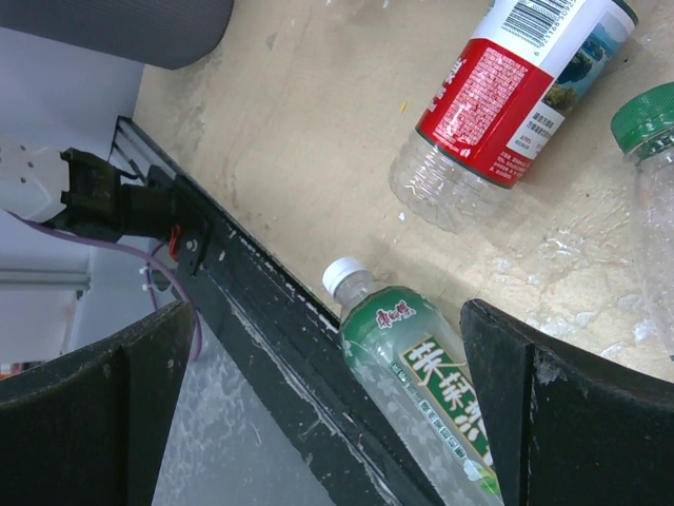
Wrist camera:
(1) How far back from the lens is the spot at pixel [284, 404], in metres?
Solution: I'd say 0.394 m.
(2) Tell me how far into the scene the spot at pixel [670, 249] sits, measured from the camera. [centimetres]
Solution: 16.6 cm.
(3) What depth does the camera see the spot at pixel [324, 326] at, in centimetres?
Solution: Estimated at 37.1 cm.
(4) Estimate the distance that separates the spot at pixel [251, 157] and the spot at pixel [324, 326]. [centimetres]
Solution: My estimate is 20.3 cm.
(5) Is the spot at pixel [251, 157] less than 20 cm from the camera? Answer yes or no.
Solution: no
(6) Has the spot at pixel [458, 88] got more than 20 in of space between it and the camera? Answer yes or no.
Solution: no
